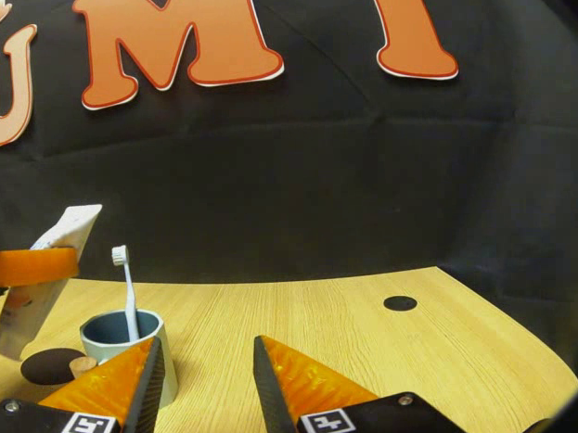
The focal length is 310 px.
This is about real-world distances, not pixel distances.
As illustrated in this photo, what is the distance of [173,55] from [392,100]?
1.097ft

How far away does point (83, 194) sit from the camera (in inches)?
17.17

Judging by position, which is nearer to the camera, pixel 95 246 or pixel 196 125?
pixel 196 125

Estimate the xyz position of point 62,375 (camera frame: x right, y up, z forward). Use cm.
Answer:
(-21.6, -19.6, 19.7)

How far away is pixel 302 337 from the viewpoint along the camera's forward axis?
0.327 meters

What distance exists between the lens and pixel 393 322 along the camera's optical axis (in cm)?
34.1

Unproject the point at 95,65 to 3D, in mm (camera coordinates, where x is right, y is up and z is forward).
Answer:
(-293, 289, 348)

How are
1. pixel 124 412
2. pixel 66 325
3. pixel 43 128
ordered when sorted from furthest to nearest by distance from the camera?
pixel 43 128 → pixel 66 325 → pixel 124 412

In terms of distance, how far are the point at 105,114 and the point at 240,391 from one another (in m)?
0.479

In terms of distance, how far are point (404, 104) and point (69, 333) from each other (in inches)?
23.67

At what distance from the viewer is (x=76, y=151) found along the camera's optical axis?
40.6cm

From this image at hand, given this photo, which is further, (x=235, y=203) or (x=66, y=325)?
(x=235, y=203)

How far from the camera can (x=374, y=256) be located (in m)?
0.493

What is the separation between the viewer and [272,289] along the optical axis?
1.574 feet

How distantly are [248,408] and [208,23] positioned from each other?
533mm

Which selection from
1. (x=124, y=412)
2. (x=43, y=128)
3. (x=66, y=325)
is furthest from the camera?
(x=43, y=128)

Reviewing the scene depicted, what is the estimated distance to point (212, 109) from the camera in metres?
0.398

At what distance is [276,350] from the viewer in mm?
128

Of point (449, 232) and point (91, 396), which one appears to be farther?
point (449, 232)

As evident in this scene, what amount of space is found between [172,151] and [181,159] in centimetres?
2.1

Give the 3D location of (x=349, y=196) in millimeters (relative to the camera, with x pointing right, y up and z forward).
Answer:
(95, 35, 453)

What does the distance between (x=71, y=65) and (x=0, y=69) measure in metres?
0.233

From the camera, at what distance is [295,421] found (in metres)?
0.075
